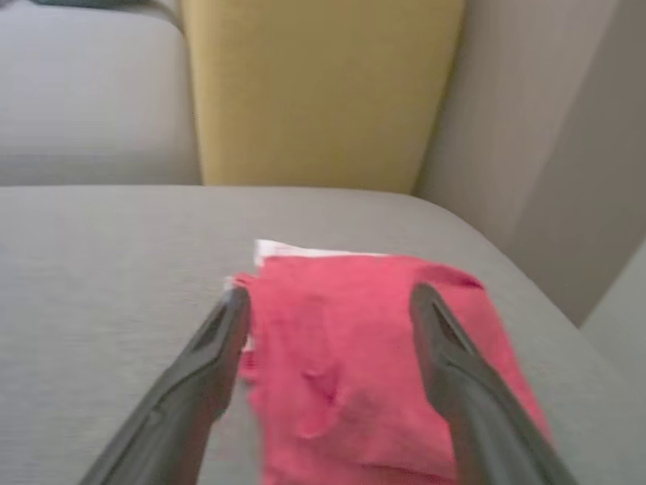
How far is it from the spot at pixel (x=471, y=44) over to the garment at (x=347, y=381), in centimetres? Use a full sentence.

distance from the spot at pixel (x=471, y=44) to the garment at (x=347, y=381) is roughly 49.6 cm

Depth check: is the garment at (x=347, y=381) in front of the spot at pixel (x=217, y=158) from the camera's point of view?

Yes

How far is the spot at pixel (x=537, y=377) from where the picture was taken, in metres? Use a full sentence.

From the lens, the spot at pixel (x=537, y=377) is about 0.255 m away.

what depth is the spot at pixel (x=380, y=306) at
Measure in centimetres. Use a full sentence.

The spot at pixel (x=380, y=306) sits 18.8 cm from the camera.

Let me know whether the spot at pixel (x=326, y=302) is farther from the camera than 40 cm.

No

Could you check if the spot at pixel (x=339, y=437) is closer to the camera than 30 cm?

Yes

